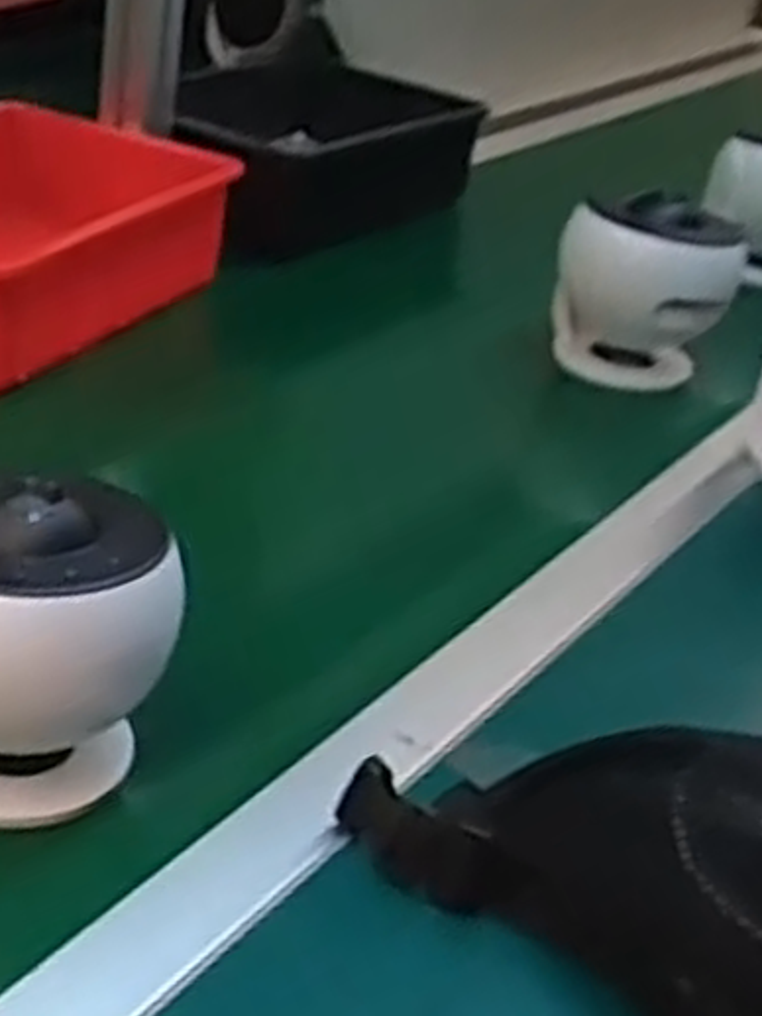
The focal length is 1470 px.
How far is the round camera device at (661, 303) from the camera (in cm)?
104.0
